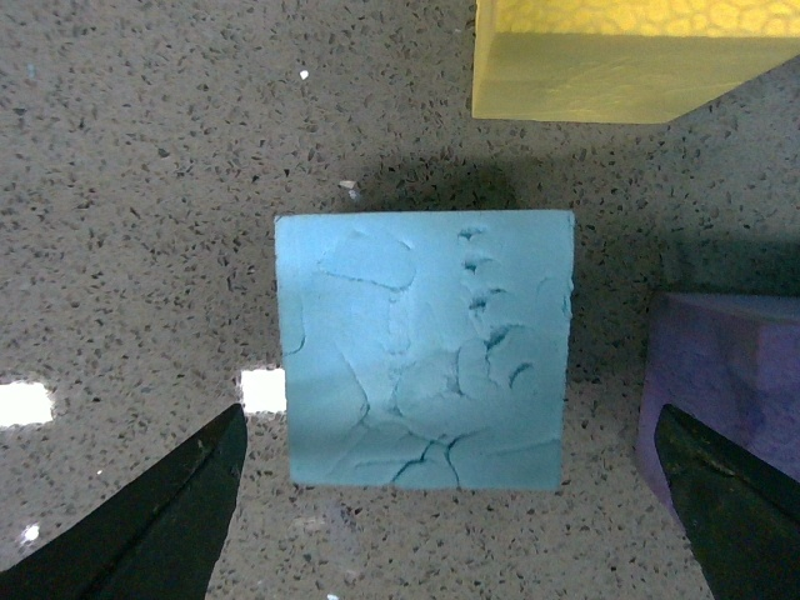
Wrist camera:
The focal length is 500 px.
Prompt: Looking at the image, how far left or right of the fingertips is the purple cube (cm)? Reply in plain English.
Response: Centering the tool tip on the purple cube calls for a sideways translation of 6.1 centimetres to the right.

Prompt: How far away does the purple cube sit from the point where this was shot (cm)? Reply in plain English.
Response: The depth at the purple cube is 10.6 centimetres.

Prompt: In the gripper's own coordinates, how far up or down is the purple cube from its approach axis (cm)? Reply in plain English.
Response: The up/down move of the end effector in its own frame that lines it up with the purple cube is 0.7 centimetres up.

